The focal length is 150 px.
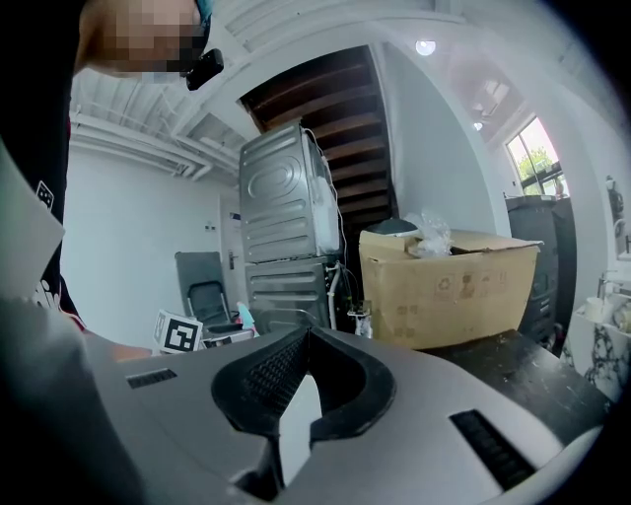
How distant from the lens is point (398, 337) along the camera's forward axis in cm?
35.8

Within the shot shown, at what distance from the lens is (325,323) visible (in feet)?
2.249

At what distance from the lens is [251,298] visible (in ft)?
2.758

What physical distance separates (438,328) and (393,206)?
7.027 feet

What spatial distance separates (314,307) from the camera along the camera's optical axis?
0.705 metres

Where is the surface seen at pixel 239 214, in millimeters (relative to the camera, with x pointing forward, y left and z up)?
(2518, 1394, 676)

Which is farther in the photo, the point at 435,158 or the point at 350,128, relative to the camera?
the point at 350,128

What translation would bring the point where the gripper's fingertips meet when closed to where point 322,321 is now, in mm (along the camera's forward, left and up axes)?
(585, -45, -289)

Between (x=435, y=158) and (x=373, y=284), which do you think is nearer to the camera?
(x=373, y=284)

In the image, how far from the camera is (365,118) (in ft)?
3.853

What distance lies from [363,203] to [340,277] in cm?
167.4

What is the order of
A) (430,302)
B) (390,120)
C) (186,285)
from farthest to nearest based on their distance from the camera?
(186,285) > (390,120) > (430,302)

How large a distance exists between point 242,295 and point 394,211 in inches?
111.37

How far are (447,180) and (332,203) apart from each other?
2.439 feet

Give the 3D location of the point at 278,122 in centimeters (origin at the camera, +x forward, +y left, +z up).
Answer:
(125.1, 38.4, 134.7)

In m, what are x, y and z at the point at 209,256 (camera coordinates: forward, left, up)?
(1.792, 1.446, -0.076)

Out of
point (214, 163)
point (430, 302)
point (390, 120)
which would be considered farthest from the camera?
point (214, 163)

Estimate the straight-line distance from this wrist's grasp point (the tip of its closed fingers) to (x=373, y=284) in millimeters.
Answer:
331

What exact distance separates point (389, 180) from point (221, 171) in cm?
255.0

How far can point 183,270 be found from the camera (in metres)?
1.431

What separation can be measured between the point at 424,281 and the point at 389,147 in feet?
5.612

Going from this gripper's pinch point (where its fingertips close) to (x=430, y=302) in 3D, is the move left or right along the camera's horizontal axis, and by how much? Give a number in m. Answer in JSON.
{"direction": "right", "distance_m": 0.297}

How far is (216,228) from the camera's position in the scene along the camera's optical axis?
2.080m

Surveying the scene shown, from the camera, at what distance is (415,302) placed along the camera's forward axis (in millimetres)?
326

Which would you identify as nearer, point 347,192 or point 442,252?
point 442,252

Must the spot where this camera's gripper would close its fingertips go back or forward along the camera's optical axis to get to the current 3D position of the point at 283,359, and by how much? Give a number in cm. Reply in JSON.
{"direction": "back", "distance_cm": 3.2}

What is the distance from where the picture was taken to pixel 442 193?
0.784 metres
